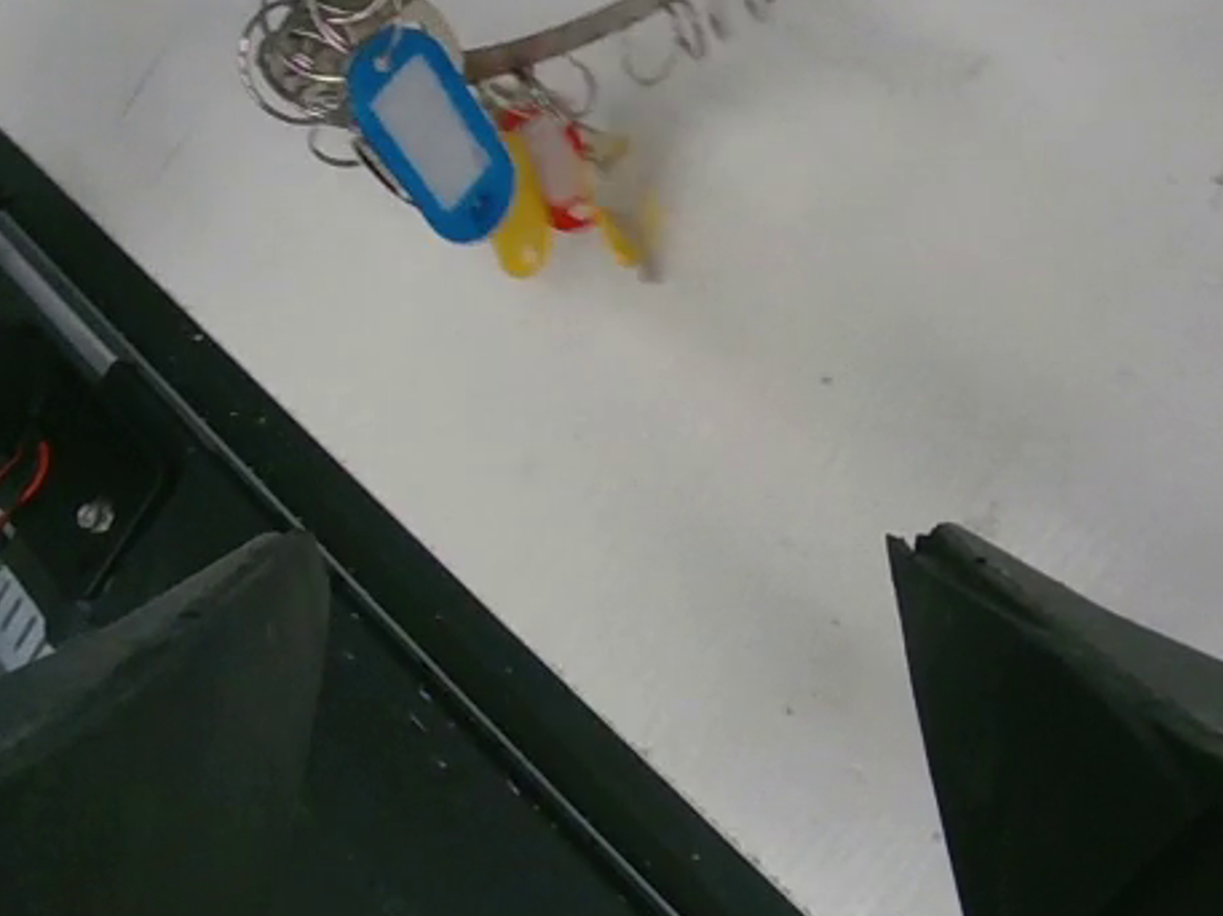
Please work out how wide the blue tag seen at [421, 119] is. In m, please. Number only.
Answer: 0.021
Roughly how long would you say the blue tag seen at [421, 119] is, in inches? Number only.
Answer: 1.8
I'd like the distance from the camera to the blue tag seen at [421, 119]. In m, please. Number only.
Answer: 0.217
